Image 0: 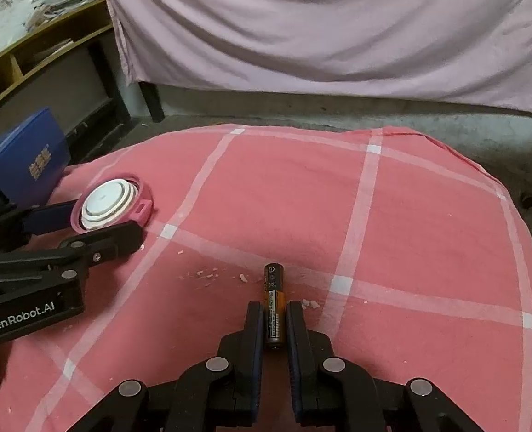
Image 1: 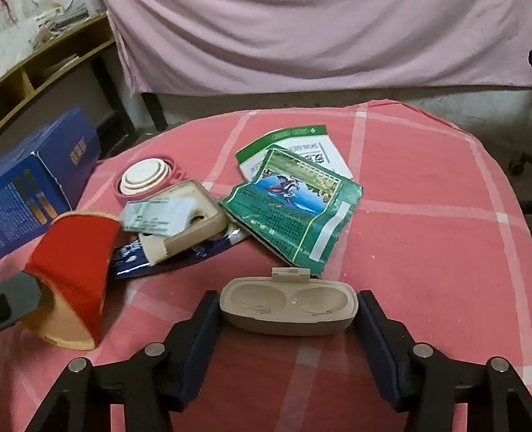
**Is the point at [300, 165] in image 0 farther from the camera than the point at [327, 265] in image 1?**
yep

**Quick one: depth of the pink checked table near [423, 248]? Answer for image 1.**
about 4.9 inches

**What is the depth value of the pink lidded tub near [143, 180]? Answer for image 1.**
about 7.7 inches

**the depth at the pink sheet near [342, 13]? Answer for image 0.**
about 25.1 inches

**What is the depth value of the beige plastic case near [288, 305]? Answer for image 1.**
about 4.2 inches

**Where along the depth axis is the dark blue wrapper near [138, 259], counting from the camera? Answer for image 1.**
about 5.5 inches

